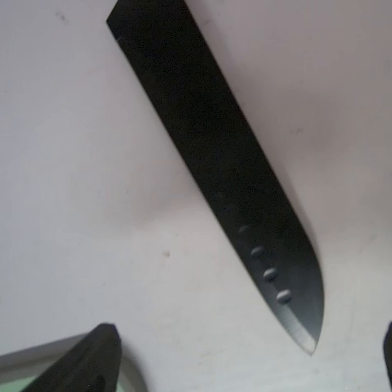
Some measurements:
Checking: how far is the knife at pixel (x=218, y=158) from my camera right now? [centimeters]
=> 14.6 centimetres.
Checking: how far is the surface at (x=212, y=265) from my camera right now? [centimeters]
=> 15.4 centimetres.
Checking: how far is the surface at (x=272, y=105) from my camera right now? [centimeters]
=> 14.1 centimetres.
Checking: how far is the surface at (x=212, y=69) from my camera right now? [centimeters]
=> 14.5 centimetres.
Checking: how far is the surface at (x=370, y=26) from my camera right now? [centimeters]
=> 12.2 centimetres.
Checking: how far is the surface at (x=55, y=91) from my camera right now? [centimeters]
=> 18.7 centimetres.
does the camera sit more than 10 centimetres from the surface at (x=115, y=87)
=> Yes.
